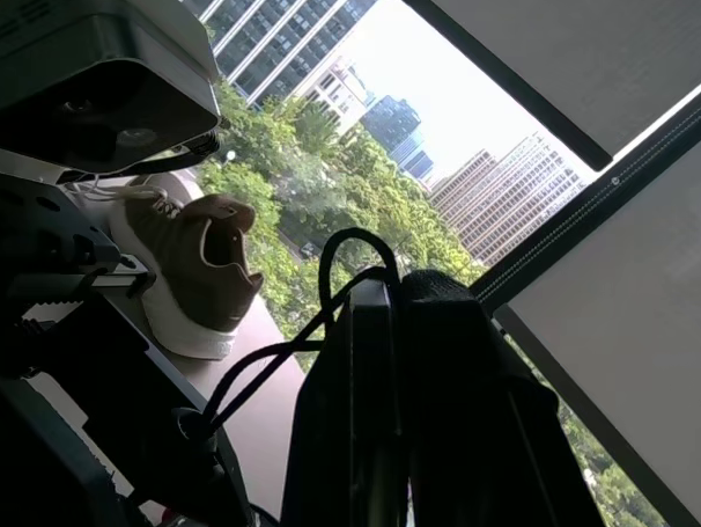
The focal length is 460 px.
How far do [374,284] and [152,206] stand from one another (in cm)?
42.0

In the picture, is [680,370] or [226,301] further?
[680,370]

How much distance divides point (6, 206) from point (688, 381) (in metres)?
0.77

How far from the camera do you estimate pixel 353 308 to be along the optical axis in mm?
75

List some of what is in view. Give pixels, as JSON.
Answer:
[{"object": "fabric", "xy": [646, 285]}]

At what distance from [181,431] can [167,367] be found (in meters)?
0.02

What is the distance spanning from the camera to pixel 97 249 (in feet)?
0.45

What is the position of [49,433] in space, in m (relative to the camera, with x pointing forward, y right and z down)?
(0.112, -0.074, 0.042)

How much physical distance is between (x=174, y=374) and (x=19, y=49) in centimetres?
9.7

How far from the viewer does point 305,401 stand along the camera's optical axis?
0.216ft

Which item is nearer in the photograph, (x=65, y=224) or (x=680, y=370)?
(x=65, y=224)

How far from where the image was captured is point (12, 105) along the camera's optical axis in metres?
0.10

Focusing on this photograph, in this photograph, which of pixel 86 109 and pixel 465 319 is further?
pixel 86 109

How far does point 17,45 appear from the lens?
0.303 feet

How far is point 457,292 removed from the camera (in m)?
0.08

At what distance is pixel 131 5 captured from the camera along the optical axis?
9.7 cm

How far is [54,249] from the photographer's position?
0.12m

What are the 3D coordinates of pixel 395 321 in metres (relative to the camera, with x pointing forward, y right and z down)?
(0.075, 0.007, 0.009)
